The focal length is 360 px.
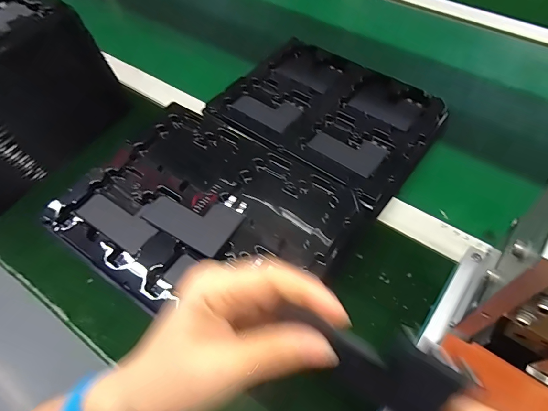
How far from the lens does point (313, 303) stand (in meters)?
0.18

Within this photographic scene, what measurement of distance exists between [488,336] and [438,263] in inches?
6.03

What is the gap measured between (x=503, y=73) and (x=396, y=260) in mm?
384

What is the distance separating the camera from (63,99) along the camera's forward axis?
519 mm

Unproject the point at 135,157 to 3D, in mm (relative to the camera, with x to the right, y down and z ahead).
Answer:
(-165, -57, 453)

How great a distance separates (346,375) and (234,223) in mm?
182

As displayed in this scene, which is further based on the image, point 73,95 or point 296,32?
point 296,32

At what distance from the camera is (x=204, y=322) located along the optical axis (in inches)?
7.52

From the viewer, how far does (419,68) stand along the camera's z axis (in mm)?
573

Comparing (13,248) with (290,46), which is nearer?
(13,248)

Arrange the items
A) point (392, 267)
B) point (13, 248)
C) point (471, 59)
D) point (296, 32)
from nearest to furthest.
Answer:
point (392, 267) → point (13, 248) → point (471, 59) → point (296, 32)

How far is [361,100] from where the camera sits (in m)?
0.51

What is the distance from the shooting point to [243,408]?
1.142 ft

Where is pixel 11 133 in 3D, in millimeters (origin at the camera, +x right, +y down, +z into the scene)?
(-327, -90, 488)

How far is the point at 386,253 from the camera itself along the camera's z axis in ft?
1.34

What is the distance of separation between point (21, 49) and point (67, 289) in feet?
0.94

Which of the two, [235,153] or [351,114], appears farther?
[351,114]

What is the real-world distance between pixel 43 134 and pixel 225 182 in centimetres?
28.7

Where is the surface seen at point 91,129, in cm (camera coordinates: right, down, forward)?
(-26.9, -11.4, 56.6)

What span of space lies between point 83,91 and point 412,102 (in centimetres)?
46.2

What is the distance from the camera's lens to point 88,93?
539mm

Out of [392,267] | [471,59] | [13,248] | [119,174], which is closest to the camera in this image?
[392,267]

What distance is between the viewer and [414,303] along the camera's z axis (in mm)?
373
